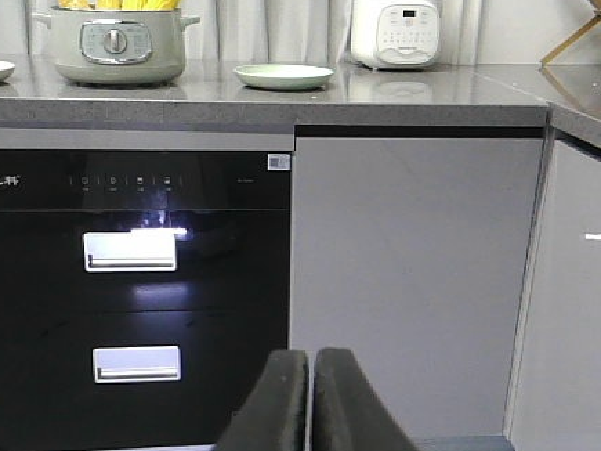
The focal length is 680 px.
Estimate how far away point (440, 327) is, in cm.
137.0
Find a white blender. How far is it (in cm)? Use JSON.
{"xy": [398, 2], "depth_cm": 154.4}
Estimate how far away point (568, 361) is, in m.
1.178
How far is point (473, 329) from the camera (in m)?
1.380
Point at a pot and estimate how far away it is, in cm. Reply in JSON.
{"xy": [97, 46], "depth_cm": 119.5}
